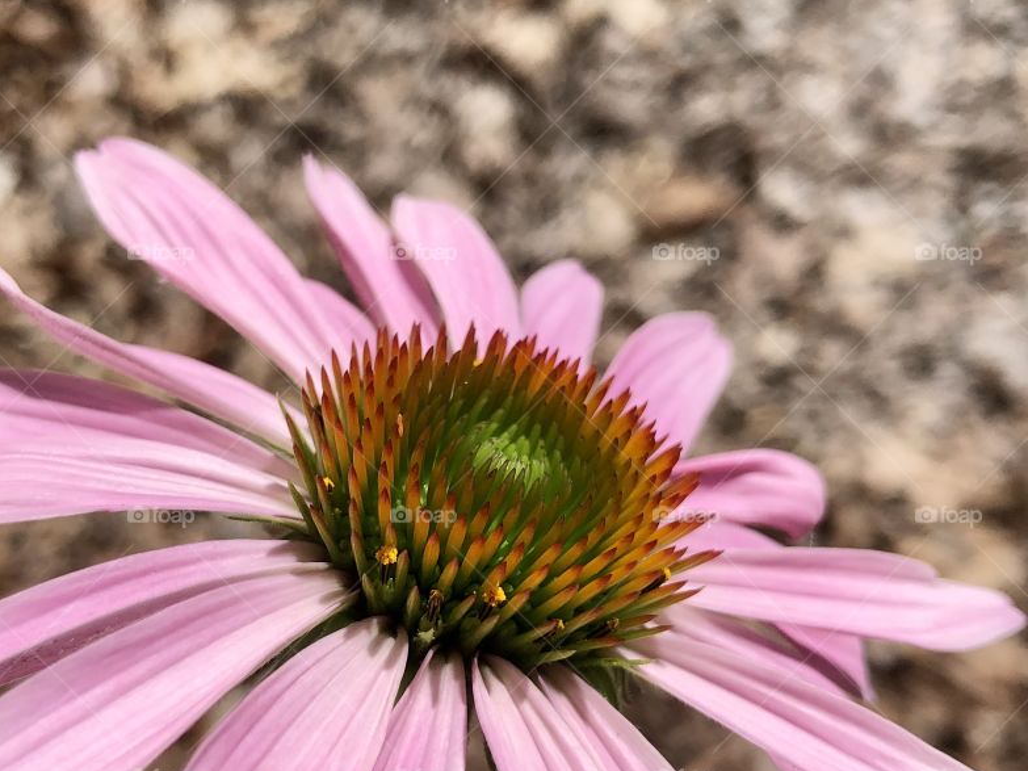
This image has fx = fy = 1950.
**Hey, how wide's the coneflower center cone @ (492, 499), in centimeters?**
Somewhere near 3.3 cm.

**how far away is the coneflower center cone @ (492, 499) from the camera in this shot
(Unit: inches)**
It's 5.8 in away.

